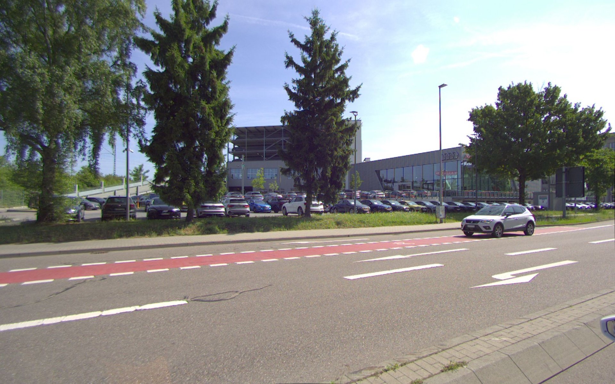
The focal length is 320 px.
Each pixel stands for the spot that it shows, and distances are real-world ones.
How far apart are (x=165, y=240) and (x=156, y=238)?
0.59 meters

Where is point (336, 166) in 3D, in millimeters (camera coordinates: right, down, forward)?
(1688, -1687, 20260)

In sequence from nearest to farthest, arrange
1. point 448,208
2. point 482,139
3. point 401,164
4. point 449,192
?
point 482,139
point 448,208
point 449,192
point 401,164

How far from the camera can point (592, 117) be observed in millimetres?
30632

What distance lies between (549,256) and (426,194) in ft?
158

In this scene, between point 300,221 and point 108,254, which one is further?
point 300,221

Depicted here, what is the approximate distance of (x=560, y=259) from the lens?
8.07 meters

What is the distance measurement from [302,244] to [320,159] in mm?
8552

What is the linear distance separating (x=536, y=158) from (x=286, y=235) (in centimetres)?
2759

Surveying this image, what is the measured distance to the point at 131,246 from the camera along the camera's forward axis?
11.5 m

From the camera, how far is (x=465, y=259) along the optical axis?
816 centimetres

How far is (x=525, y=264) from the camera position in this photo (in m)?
7.33

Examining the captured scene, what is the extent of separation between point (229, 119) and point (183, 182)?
4079 millimetres

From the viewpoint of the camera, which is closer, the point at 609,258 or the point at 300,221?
the point at 609,258

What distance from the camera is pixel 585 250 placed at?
31.4ft

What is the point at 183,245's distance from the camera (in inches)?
457

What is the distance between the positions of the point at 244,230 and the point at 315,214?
21.0 feet

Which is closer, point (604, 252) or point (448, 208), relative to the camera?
point (604, 252)

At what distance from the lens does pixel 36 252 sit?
10167 mm

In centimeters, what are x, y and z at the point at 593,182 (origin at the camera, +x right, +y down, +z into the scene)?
(4118, -160, 4586)

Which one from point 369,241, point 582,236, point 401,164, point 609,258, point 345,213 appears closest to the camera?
point 609,258

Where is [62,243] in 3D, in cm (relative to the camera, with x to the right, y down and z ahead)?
(-902, 171, 1149)

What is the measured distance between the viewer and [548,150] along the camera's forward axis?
102ft
